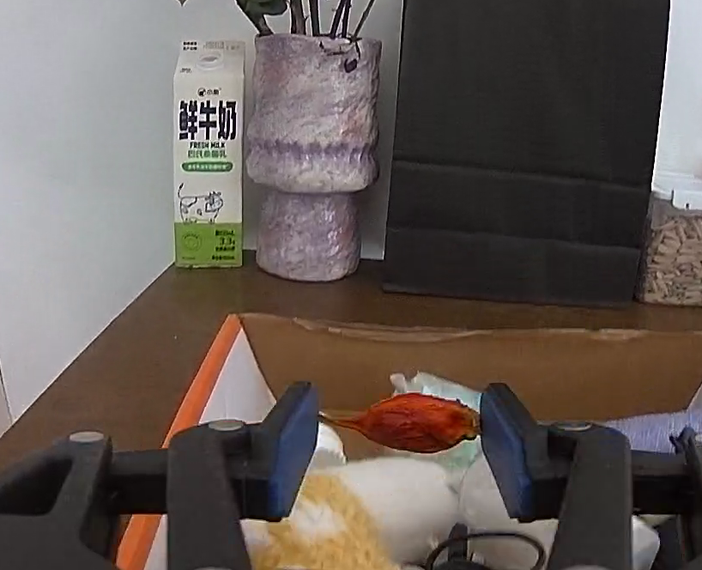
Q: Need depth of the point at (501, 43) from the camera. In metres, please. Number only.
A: 0.567
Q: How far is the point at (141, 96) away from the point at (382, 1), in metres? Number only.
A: 0.312
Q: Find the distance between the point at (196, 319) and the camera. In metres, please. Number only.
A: 0.567
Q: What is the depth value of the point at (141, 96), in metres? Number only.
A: 0.729
